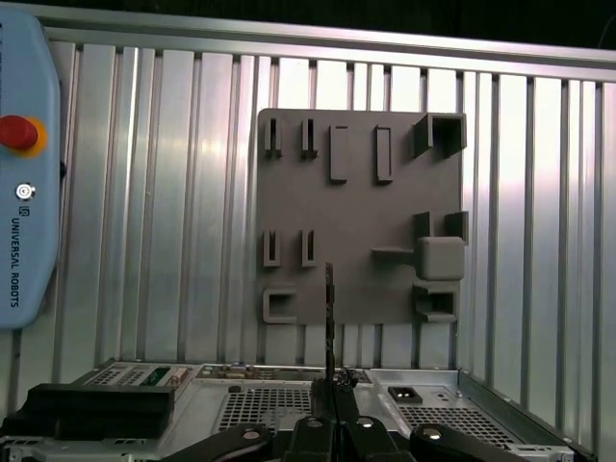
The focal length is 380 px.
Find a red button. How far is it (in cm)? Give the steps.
Location: (17, 132)
Endpoints: (19, 116), (19, 149)
Span in pixels = 149 - 116 = 33 px
Real span ≈ 2.8 cm
Depth = focal length × real span / span in pixels = 380 × 2.8 / 33 = 32.2 cm
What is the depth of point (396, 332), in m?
0.39
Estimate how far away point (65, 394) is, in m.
0.24
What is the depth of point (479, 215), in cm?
40.0
